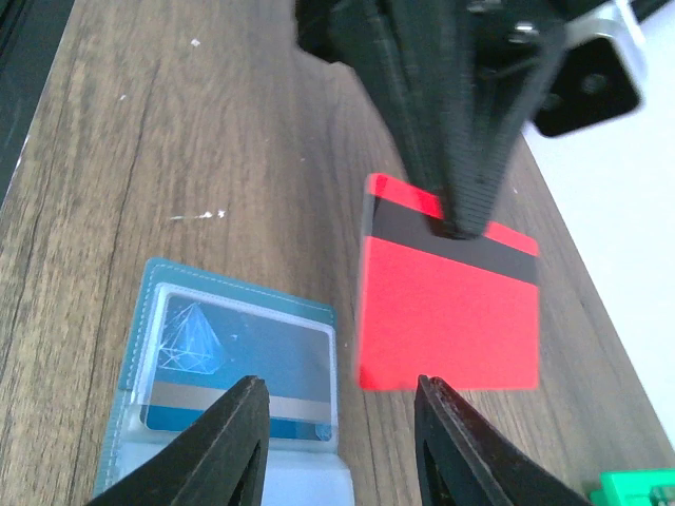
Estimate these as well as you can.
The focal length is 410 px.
Please report how much more distance separates the camera from the spot at (613,63) than from the spot at (479,283).
Answer:
29 mm
Which one is more distant from the lens: the blue card located at (244,359) or the spot at (601,140)?
(a) the spot at (601,140) (b) the blue card located at (244,359)
Answer:
a
In this picture, how far from the camera is the spot at (250,388)?
(a) 39 mm (b) 380 mm (c) 83 mm (d) 177 mm
Answer:
c
how far away is the spot at (143,395) from the camera in this shot
(a) 55 mm (b) 151 mm (c) 91 mm
Answer:
b
